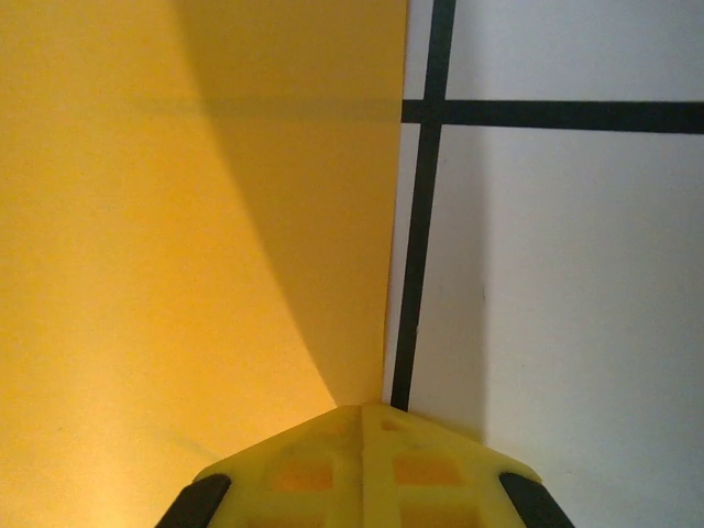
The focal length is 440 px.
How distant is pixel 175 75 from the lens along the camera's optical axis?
0.338ft

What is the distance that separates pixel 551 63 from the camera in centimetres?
6.3

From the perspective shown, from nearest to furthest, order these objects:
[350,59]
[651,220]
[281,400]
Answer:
1. [651,220]
2. [350,59]
3. [281,400]

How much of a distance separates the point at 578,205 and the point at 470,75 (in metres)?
0.027

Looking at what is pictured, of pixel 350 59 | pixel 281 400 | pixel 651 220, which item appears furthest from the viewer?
pixel 281 400

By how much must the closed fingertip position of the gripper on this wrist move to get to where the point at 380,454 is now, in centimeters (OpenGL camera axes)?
(0.2, 0.5, 2.4)

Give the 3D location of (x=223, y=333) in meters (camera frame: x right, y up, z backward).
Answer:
(-0.034, -0.017, -0.114)

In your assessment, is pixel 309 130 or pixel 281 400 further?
pixel 281 400

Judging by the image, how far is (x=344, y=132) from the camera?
8.3cm

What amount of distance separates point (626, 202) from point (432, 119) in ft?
0.107

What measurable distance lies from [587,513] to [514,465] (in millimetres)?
19

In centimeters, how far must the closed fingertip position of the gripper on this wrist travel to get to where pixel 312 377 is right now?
1.6

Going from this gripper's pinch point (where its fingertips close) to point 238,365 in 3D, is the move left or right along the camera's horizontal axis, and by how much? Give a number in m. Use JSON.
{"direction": "left", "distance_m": 0.032}

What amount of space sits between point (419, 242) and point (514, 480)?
1.61 inches

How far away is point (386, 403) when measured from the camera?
0.297 feet

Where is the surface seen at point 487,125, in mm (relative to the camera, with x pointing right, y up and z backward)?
(22, 23, -69)

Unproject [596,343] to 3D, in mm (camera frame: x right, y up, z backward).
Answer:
(38, -12, -66)

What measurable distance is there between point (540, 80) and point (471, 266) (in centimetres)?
3.1

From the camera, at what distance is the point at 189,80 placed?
0.101 m

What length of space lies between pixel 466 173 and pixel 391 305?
0.095 feet

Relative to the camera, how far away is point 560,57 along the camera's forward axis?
6.2cm

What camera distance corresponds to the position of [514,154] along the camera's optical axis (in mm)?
68

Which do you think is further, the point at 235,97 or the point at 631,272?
the point at 235,97

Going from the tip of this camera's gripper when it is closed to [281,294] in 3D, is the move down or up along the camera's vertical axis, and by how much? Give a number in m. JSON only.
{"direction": "up", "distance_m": 0.029}

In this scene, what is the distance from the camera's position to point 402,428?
0.257ft

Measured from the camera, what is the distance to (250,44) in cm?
9.1
